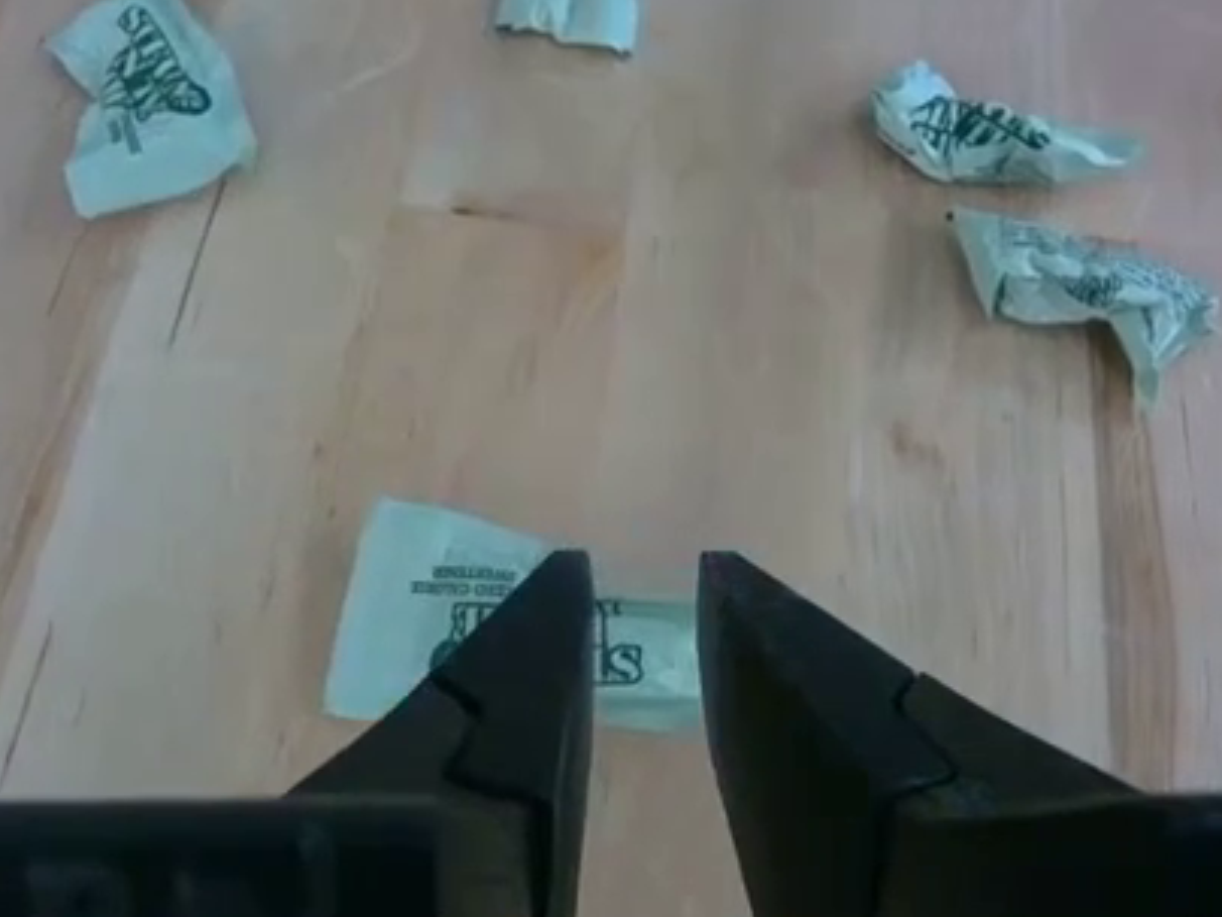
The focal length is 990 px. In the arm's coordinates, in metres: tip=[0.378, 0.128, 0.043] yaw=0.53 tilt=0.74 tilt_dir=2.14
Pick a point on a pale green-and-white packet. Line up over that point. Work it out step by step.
Pale green-and-white packet: at (972, 140)
Where the gripper would land: (651, 665)
Gap right in the picture: about 0.063 m
Gap up in the picture: about 0.098 m
Picture right, in the arm's axes = (cos(yaw), sin(yaw)) = (cos(0.53), sin(0.53)) = (0.863, 0.506)
Picture up, in the arm's axes = (-sin(yaw), cos(yaw)) = (-0.506, 0.863)
Move = gap right * picture right + gap up * picture up = 0.063 * (0.863, 0.506) + 0.098 * (-0.506, 0.863) = (0.005, 0.116) m
Goal = tip + move = (0.378, 0.128) + (0.005, 0.116) = (0.383, 0.244) m
Distance to move = sqrt(0.005^2 + 0.116^2) = 0.116 m
Already lined up (within 0.02 m)? 0.116 >= 0.02, so no
